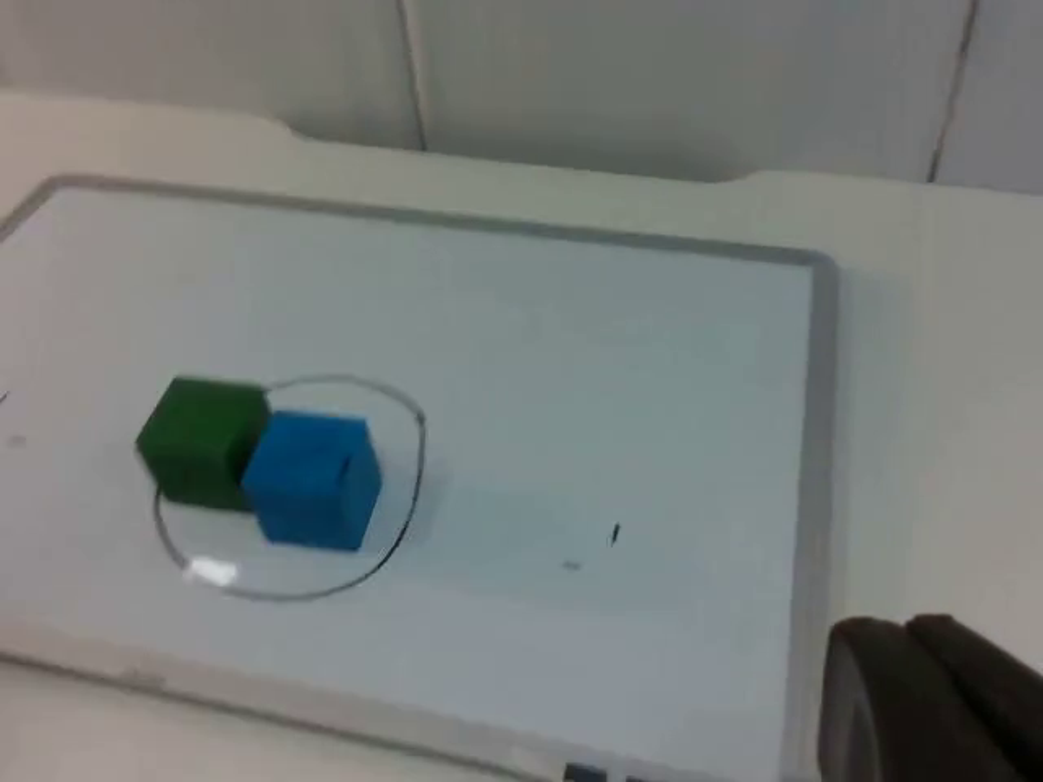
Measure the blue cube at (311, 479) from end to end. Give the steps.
True size ≈ 6.4 cm
Endpoints: (305, 545), (318, 416)
Size in pixels = √((318 - 305)² + (545 - 416)²) = 130 px
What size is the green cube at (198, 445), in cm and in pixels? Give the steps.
True size ≈ 6.4 cm
Endpoints: (186, 502), (213, 381)
Size in pixels = √((213 - 186)² + (502 - 381)²) = 124 px
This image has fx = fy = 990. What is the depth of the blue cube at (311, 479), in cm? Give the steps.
Distance from the camera = focal length × true size / size in pixels = 990 × 6.4 / 130 = 48.7 cm
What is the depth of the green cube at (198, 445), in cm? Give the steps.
Distance from the camera = focal length × true size / size in pixels = 990 × 6.4 / 124 = 51.1 cm
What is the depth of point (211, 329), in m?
0.631
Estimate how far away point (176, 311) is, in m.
0.644
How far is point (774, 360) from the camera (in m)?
0.587
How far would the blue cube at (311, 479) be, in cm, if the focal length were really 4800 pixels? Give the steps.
Distance from the camera = focal length × true size / size in pixels = 4800 × 6.4 / 130 = 236.3 cm
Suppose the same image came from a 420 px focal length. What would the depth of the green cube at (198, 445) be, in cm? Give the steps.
Distance from the camera = focal length × true size / size in pixels = 420 × 6.4 / 124 = 21.7 cm
